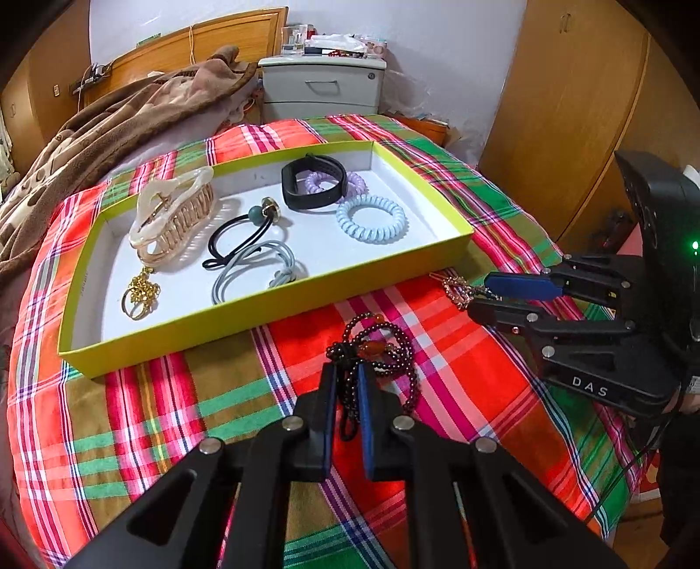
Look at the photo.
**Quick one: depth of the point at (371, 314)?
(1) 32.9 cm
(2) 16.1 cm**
(2) 16.1 cm

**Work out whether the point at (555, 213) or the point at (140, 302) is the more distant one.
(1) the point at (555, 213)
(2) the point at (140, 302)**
(1) the point at (555, 213)

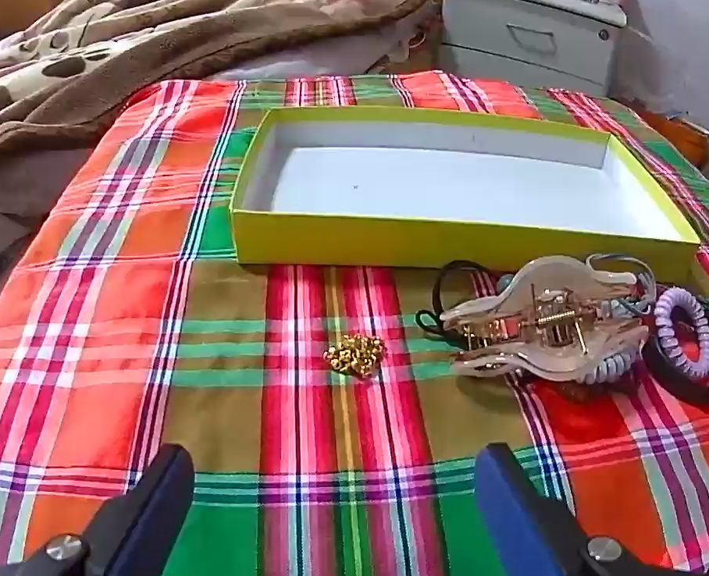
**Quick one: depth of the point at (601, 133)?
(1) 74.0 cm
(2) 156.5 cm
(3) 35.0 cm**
(3) 35.0 cm

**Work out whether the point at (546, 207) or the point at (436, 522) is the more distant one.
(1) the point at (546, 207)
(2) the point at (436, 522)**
(1) the point at (546, 207)

